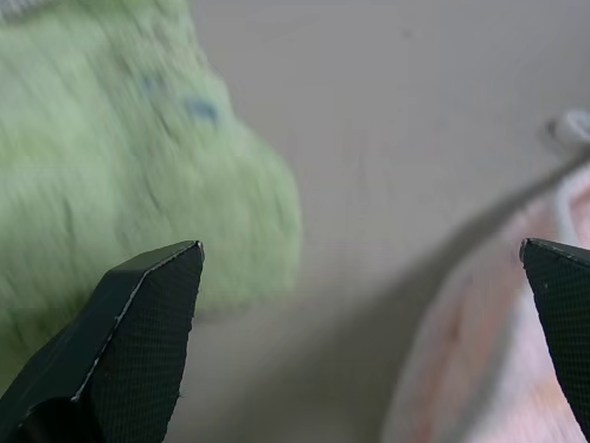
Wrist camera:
The real-world distance between the point at (x=511, y=211) and the point at (x=379, y=263) is approximately 2.9 inches.
The distance from the camera to the point at (x=96, y=88) is 5.8 inches.
Of the two, the point at (x=511, y=211) and the point at (x=79, y=39), the farther is the point at (x=511, y=211).
